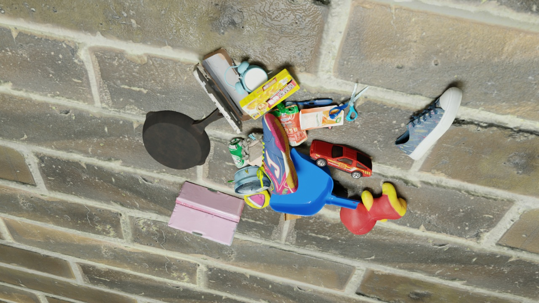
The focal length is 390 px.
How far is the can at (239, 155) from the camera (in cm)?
121.4
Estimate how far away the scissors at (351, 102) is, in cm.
102.5
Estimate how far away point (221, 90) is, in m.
1.008
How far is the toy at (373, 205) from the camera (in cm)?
124.7
